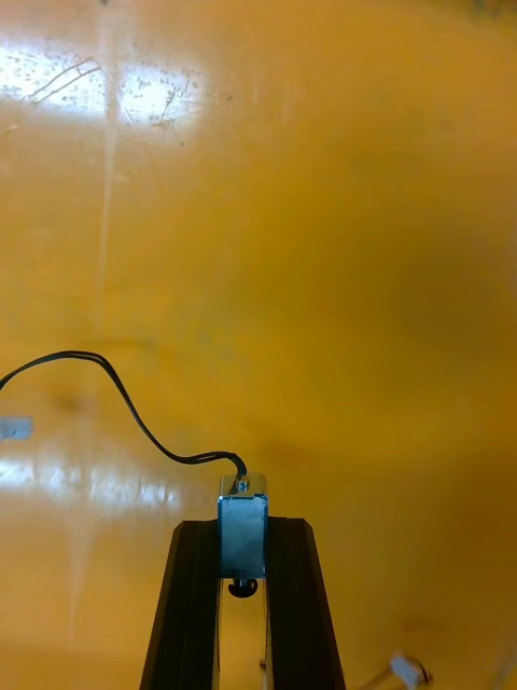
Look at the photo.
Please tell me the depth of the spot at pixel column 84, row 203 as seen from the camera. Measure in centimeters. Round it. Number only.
10
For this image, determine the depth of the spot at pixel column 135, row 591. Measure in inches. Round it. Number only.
6
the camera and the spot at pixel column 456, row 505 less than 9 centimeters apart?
no
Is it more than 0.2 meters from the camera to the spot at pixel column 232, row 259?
no
